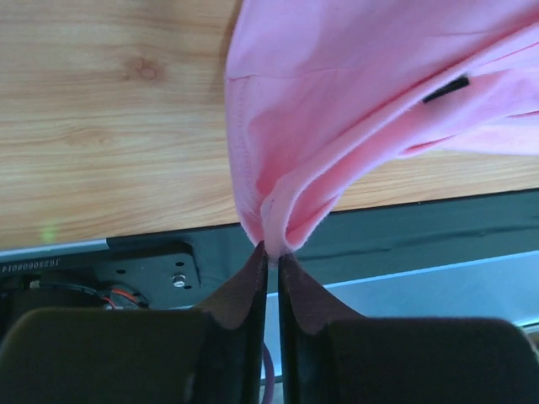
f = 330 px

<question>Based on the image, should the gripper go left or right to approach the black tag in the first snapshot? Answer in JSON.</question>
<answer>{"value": "right"}</answer>
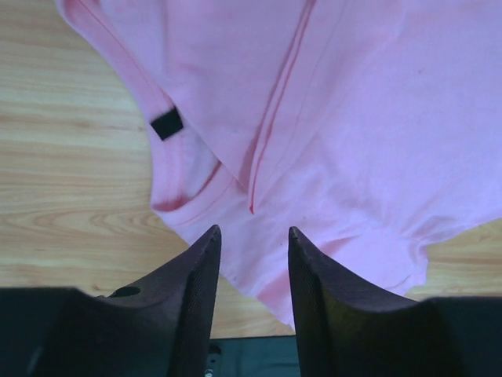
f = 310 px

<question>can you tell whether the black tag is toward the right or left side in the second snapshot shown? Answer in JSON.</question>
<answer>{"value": "left"}</answer>
